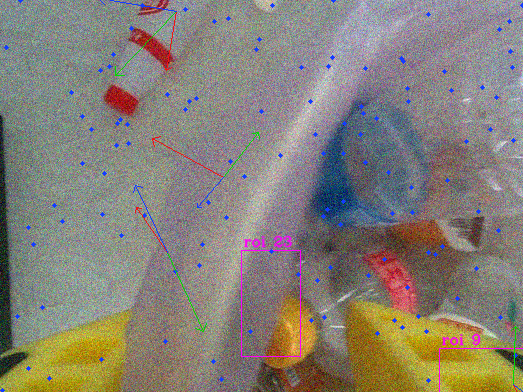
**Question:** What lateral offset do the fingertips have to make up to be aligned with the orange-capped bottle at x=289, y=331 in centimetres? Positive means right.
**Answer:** +1.4

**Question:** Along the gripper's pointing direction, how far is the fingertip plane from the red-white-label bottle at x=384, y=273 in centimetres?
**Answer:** 7.5

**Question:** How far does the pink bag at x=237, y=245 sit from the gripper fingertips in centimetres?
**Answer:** 4.0

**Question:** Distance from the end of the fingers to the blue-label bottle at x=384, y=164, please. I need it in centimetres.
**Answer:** 8.8

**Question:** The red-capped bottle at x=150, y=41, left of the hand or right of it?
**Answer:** left

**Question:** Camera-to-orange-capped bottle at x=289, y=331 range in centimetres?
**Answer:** 14.3

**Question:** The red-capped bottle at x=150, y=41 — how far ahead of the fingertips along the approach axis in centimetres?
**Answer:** 27.1

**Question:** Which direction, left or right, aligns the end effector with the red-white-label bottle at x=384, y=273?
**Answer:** right

